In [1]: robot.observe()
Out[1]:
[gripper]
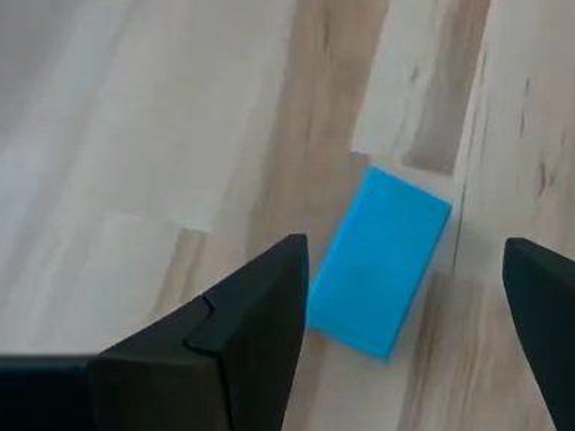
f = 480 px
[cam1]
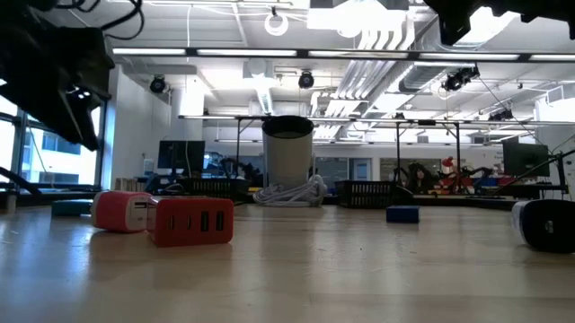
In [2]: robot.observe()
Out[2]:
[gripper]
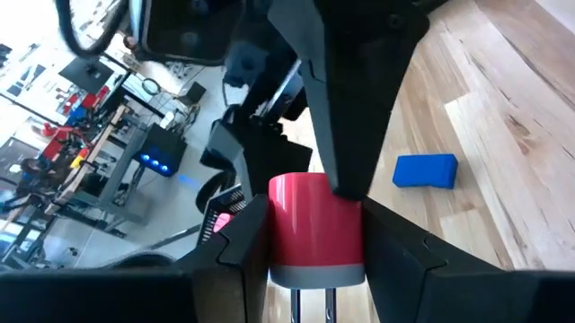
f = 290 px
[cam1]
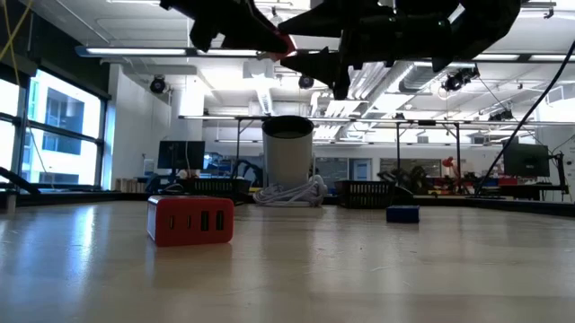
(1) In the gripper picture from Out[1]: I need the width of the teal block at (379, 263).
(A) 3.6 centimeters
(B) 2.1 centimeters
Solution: A
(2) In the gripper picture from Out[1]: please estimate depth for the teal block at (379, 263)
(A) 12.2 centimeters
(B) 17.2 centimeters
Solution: B
